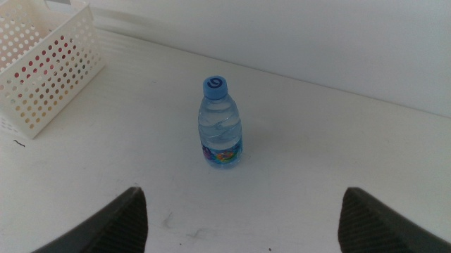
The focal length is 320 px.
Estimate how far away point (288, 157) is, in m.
0.536
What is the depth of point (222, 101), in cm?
41.1
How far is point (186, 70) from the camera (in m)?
0.701
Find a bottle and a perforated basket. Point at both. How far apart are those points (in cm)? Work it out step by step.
Bottle: pixel (220, 121), depth ~ 43.4 cm
Perforated basket: pixel (52, 62), depth ~ 57.0 cm
Offset in the image plane ~ 31.9 cm
Depth offset = 57.0 - 43.4 = 13.6 cm
Distance = sqrt(offset in the image plane**2 + depth offset**2) = sqrt(31.9**2 + 13.6**2) = 34.7 cm
